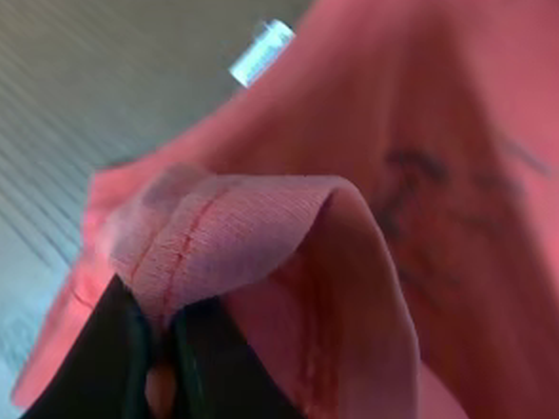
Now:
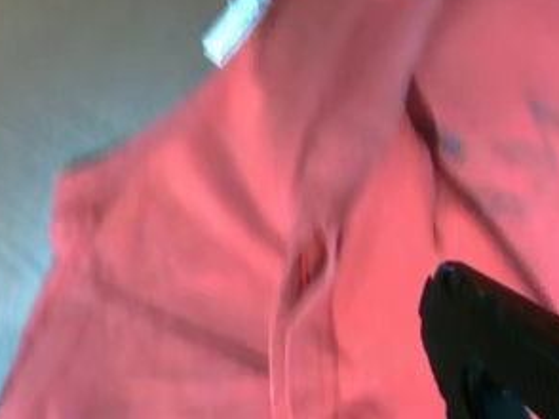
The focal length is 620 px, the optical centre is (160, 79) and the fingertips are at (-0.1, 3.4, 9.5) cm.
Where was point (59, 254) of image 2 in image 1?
[87, 244]
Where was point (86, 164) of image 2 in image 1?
[121, 164]
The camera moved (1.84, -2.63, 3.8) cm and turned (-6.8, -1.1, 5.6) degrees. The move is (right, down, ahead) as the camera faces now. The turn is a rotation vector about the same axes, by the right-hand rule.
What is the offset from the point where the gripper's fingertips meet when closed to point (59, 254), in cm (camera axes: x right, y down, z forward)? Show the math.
In image 1: (87, 244)
Lens distortion: small
With the camera's turn undone = (87, 244) rotated by (6.8, 1.1, -5.6) degrees = (113, 173)
Shift in y = 173 - 254 = -81 px
Pixels from centre = 173 - 79 = 94 px
Depth = (focal length · move down - pixels from centre · move ahead) / shift = (620 · (-2.63) - 94 · 3.8) / (-81) = (-1630.6 - 357.2) / (-81) = -1987.8 / (-81) = 24.5 cm
Right of the camera = (x - centre x) · depth / focal length = (59 - 160) · 24.5 / 620 = -4.0 cm
Down from the camera = (y - centre y) · depth / focal length = (254 - 79) · 24.5 / 620 = 6.9 cm
Offset = (right, down, depth) - fingertips = (-4.0, 6.9, 24.5) - (-0.1, 3.4, 9.5) = (-3.9, 3.5, 15.0) cm
Between the fingers? no
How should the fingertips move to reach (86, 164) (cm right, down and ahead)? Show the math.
In image 1: (121, 164)
Lens distortion: small
With the camera's turn undone = (121, 164) rotated by (6.8, 1.1, -5.6) degrees = (138, 93)
Shift in y = 93 - 164 = -71 px
Pixels from centre = 93 - 79 = 14 px
Depth = (focal length · move down - pixels from centre · move ahead) / shift = (620 · (-2.63) - 14 · 3.8) / (-71) = (-1630.6 - 53.2) / (-71) = -1683.8 / (-71) = 23.7 cm
Right of the camera = (x - centre x) · depth / focal length = (86 - 160) · 23.7 / 620 = -2.8 cm
Down from the camera = (y - centre y) · depth / focal length = (164 - 79) · 23.7 / 620 = 3.2 cm
Offset = (right, down, depth) - fingertips = (-2.8, 3.2, 23.7) - (-0.1, 3.4, 9.5) = (-2.7, -0.2, 14.2) cm
Between the fingers? no
